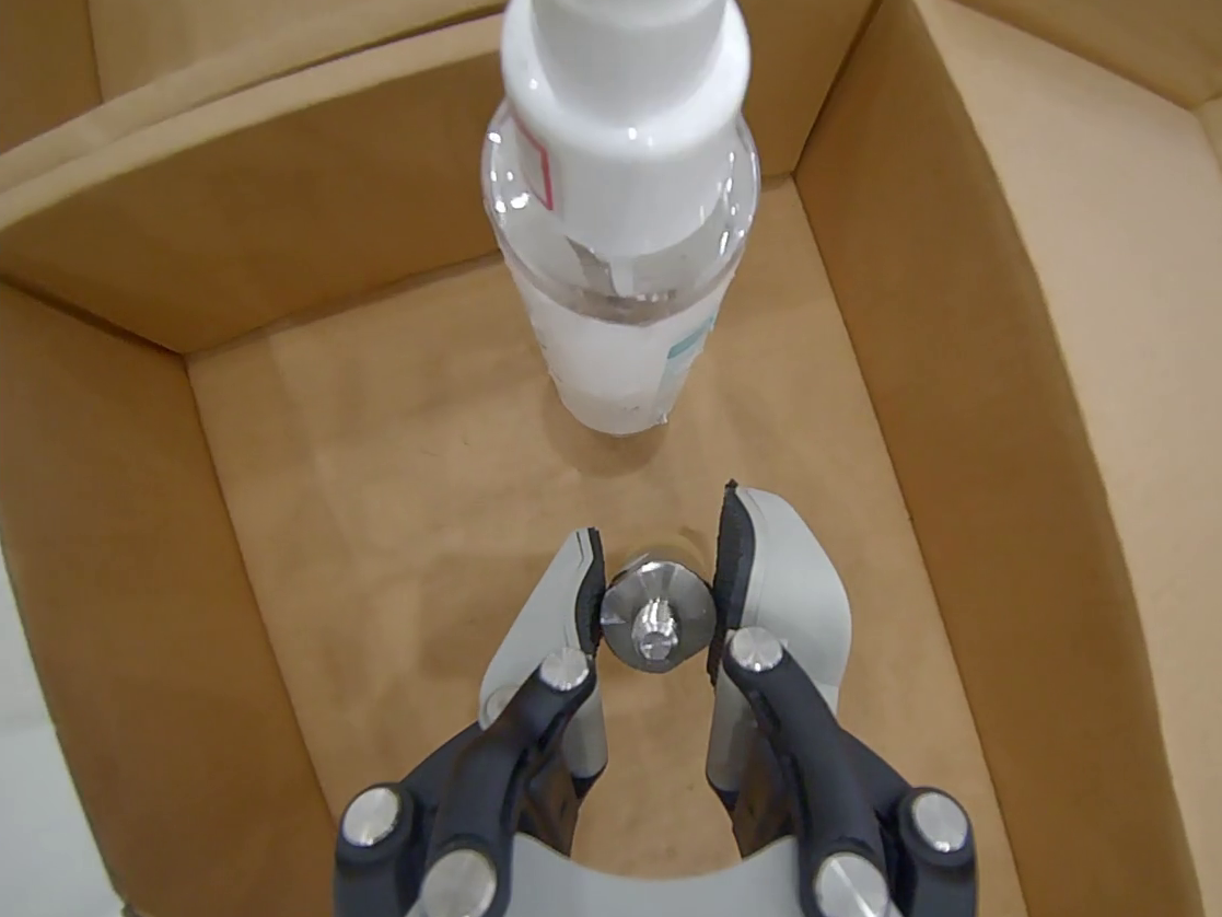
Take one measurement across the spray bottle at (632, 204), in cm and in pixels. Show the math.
True size ≈ 3.8 cm
Endpoints: (487, 204), (755, 204)
Apparent size = 755 - 487 = 268 px
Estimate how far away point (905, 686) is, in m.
0.172
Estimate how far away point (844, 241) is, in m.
0.157
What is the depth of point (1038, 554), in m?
0.129
